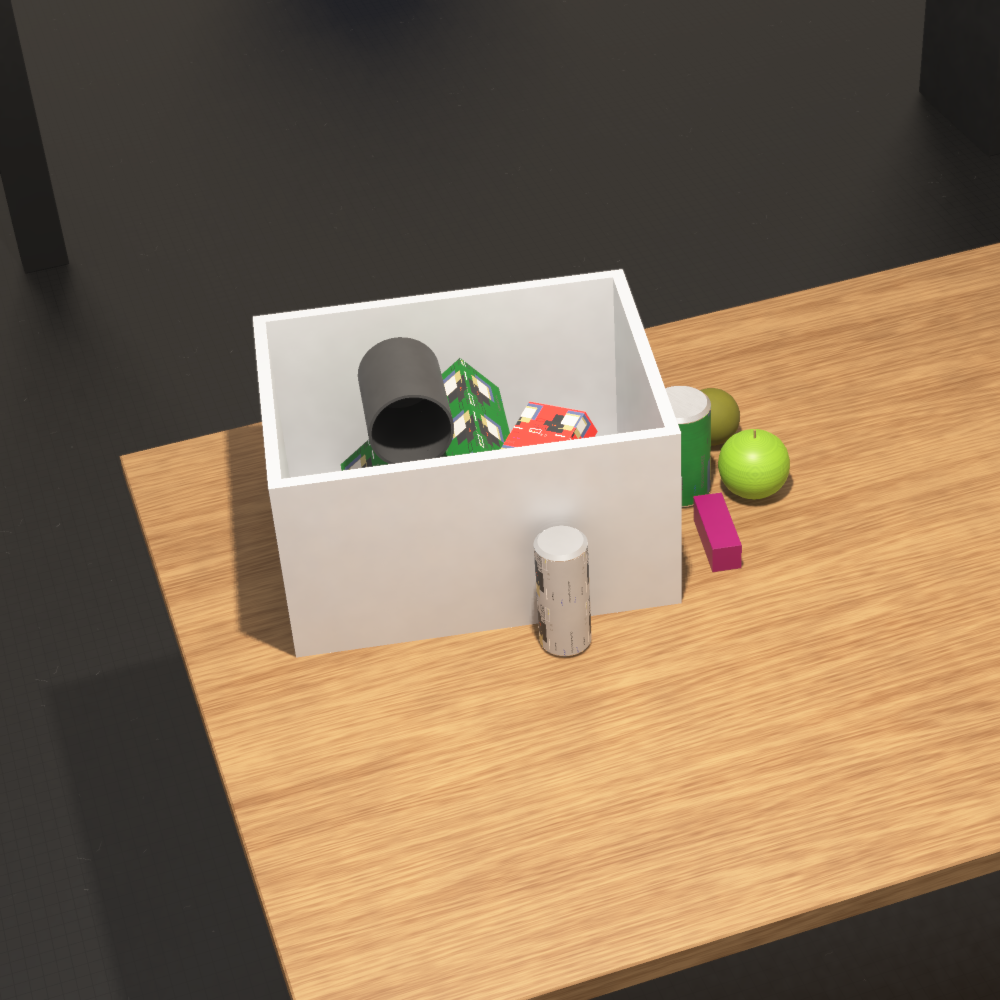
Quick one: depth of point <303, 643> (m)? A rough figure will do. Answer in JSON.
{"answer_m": 2.1}

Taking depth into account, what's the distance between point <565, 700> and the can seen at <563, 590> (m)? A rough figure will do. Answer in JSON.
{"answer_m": 0.1}

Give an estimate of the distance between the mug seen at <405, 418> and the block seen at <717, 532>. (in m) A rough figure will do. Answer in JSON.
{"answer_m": 0.3}

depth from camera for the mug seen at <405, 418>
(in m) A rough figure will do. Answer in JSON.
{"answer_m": 2.1}

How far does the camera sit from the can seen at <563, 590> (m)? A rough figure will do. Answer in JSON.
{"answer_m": 2.0}

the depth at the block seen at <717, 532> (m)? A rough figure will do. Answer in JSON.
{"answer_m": 2.2}

